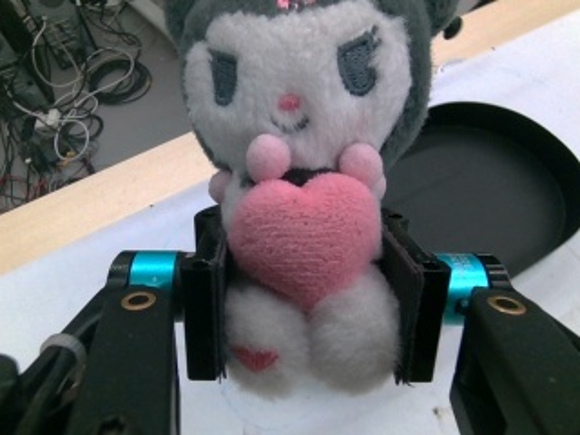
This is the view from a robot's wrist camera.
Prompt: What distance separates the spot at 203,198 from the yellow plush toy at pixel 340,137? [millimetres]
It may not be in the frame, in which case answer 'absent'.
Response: absent

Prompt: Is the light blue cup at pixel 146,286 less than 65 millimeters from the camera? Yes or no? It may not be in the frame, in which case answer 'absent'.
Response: absent

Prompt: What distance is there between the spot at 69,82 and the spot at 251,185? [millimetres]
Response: 1573 millimeters

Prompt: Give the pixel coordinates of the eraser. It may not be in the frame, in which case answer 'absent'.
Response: absent

